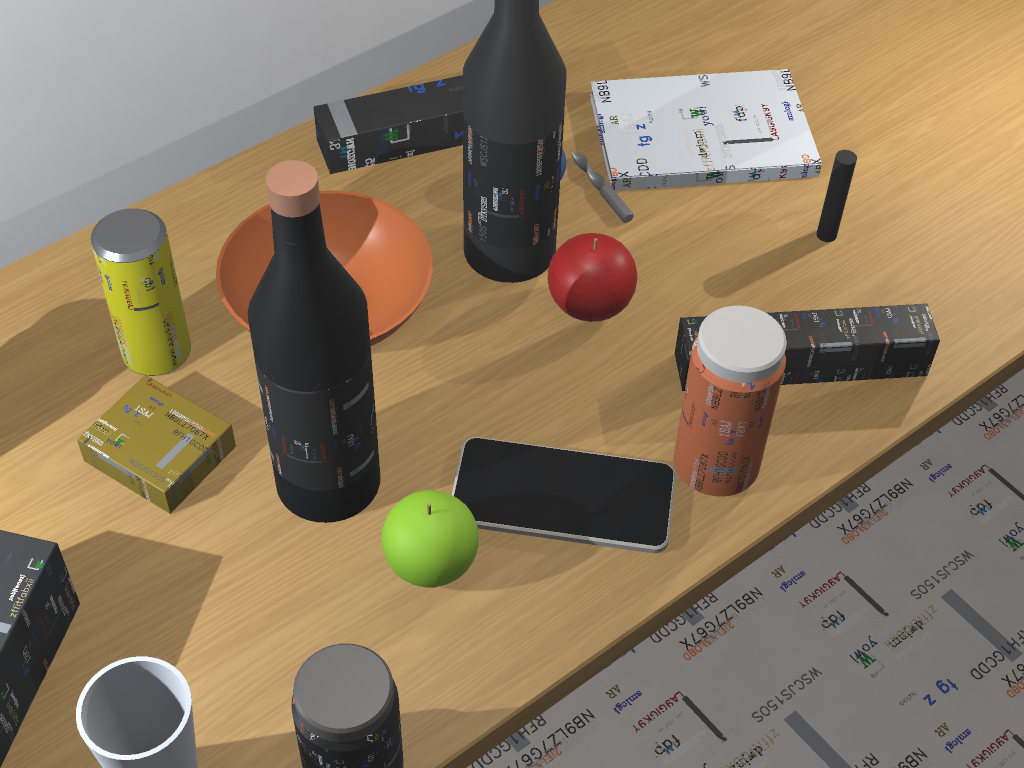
### Tell me the distance between the camera and the cylinder located at column 836, row 195.
125.9 cm

### For this image, determine the depth of point column 682, row 471.
113.2 cm

### What distance separates the cylinder located at column 836, row 195 from point column 521, row 479?
36.0 cm

